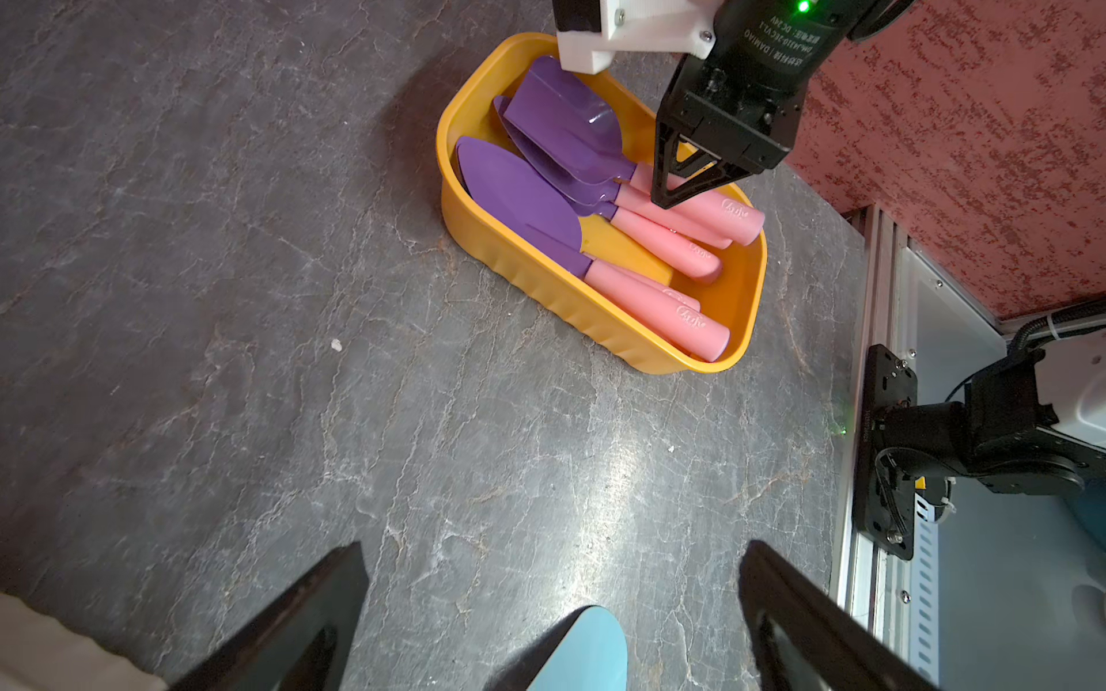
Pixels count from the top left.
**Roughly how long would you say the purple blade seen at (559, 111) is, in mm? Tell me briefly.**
Around 102mm long.

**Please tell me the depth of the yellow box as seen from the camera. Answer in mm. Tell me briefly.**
Close to 238mm.

